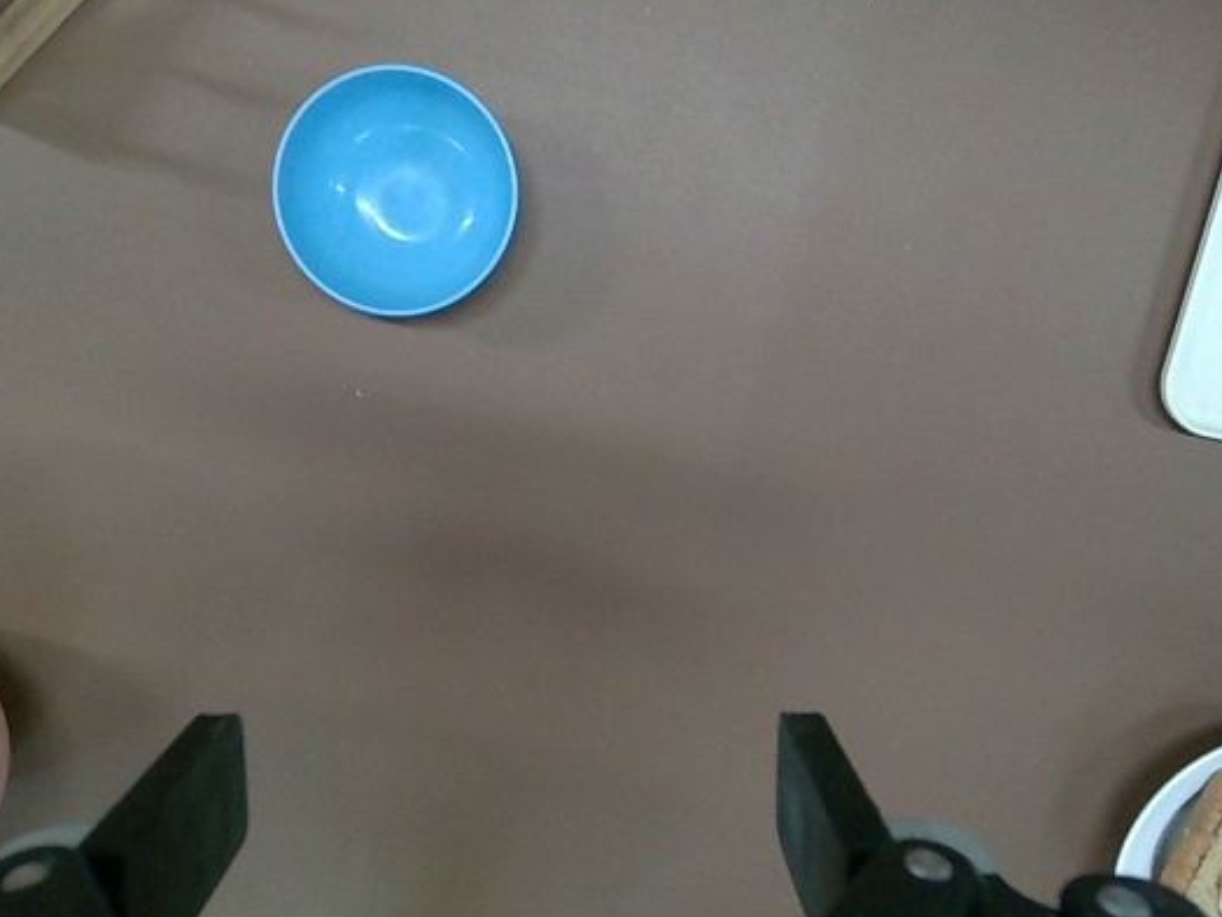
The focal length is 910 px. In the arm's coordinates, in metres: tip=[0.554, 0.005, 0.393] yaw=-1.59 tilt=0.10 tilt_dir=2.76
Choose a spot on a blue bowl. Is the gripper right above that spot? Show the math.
Blue bowl: at (395, 176)
Where the gripper would land: (577, 376)
Error right in the picture ≈ -0.103 m
Error up in the picture ≈ 0.121 m
Picture right, in the arm's axes = (cos(yaw), sin(yaw)) = (cos(-1.59), sin(-1.59)) = (-0.019, -1.000)
Picture up, in the arm's axes = (-sin(yaw), cos(yaw)) = (1.000, -0.019)
Move = error right * picture right + error up * picture up = -0.103 * (-0.019, -1.000) + 0.121 * (1.000, -0.019) = (0.123, 0.101) m
Target = tip + move = (0.554, 0.005) + (0.123, 0.101) = (0.677, 0.106) m
Length of the move = sqrt(0.123^2 + 0.101^2) = 0.159 m
Lined up (within 0.02 m)? 0.159 >= 0.02, so no
